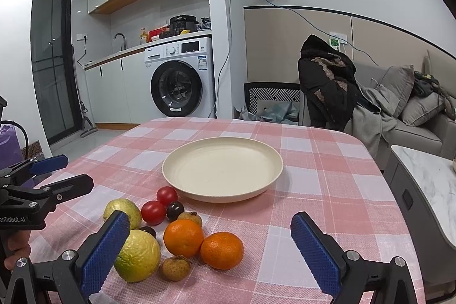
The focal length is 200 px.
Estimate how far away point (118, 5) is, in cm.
176.4
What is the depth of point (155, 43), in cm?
158.0
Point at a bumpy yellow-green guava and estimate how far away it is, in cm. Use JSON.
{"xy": [139, 254], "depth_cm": 15.3}
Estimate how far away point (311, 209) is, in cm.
24.1
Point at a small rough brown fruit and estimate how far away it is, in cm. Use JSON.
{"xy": [175, 268], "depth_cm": 16.1}
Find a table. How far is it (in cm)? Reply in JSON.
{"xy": [329, 162], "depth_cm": 34.0}
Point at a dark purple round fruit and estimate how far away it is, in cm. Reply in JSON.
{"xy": [175, 211], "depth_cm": 24.1}
